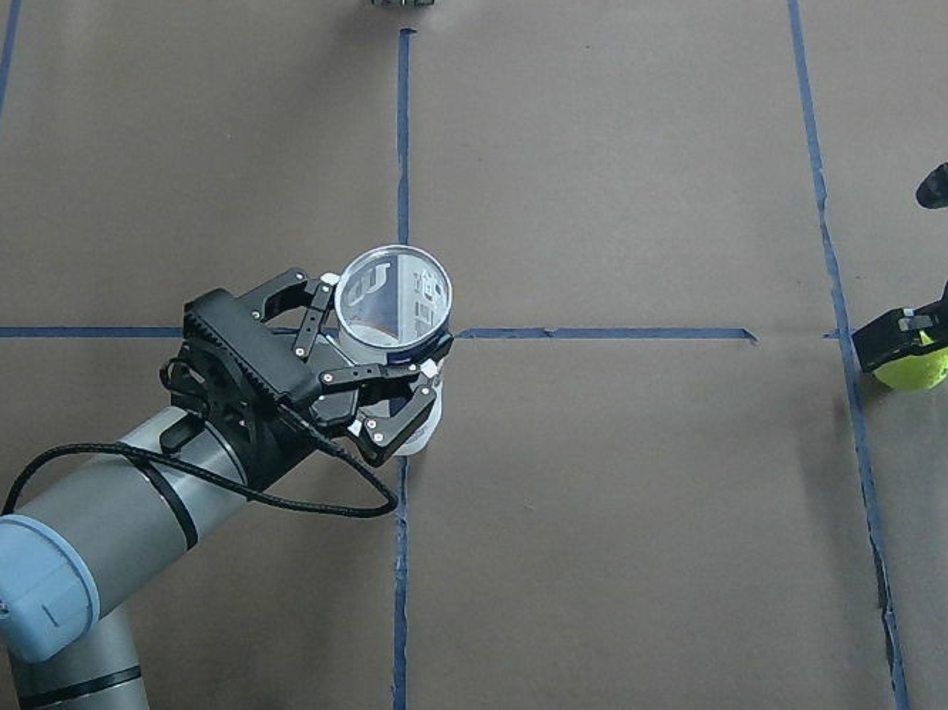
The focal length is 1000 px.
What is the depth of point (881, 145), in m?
0.974
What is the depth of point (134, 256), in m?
0.927
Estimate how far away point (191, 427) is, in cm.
56.3
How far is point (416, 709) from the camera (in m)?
0.781
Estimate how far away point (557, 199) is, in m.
0.947
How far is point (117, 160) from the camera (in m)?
0.960
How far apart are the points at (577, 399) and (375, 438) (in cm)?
30.5
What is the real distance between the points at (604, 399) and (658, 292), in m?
0.118
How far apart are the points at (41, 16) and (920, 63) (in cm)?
89.6
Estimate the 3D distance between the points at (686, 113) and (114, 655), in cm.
74.3
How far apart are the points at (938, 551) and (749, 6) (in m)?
0.589
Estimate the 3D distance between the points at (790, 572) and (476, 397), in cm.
30.2
